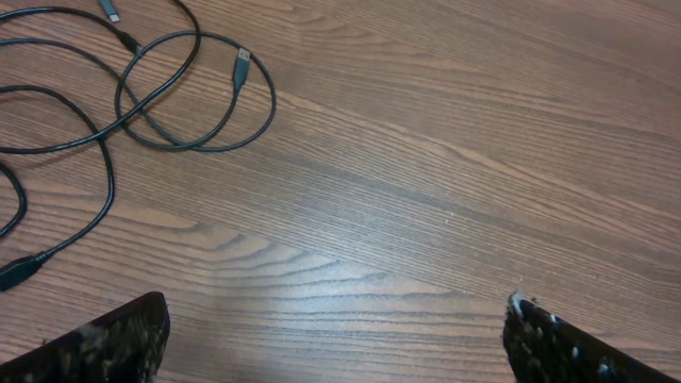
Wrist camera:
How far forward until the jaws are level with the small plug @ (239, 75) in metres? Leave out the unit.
0.316

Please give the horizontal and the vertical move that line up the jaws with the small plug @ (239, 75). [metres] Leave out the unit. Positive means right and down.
[-0.109, -0.023]

